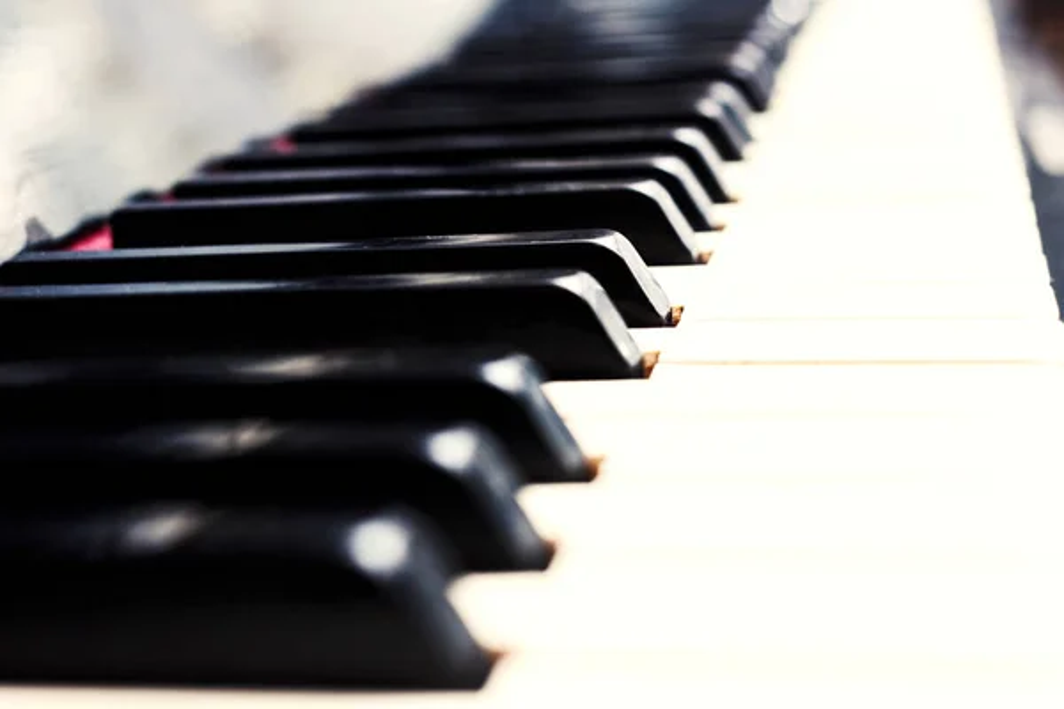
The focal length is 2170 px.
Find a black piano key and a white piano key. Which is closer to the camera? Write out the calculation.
Black piano key: at (415, 218), depth ~ 31.9 cm
White piano key: at (857, 300), depth ~ 28.5 cm
Comparison: 28.5 < 31.9
Answer: white piano key
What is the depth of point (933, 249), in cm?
30.1
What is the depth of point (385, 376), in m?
0.245
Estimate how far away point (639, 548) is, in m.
0.227
